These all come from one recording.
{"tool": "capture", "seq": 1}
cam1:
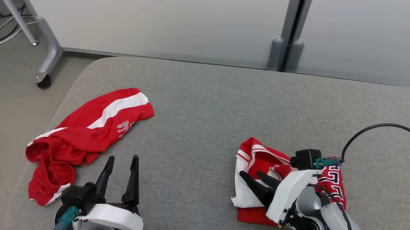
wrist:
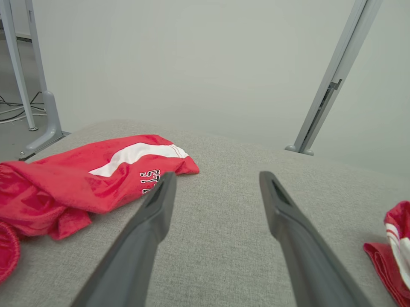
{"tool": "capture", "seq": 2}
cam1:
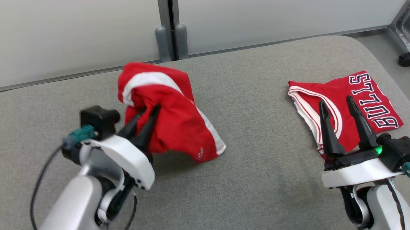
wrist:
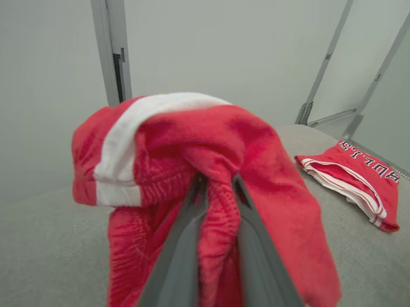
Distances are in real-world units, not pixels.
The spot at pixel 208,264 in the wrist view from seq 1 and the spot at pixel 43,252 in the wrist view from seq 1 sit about 5.8 inches from each other.
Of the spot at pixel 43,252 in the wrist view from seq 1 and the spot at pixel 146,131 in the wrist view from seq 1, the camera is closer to the spot at pixel 43,252 in the wrist view from seq 1.
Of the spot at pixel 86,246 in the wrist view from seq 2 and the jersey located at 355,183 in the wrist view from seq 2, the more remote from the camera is the jersey located at 355,183 in the wrist view from seq 2.
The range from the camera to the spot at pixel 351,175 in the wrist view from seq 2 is 15.3 inches.
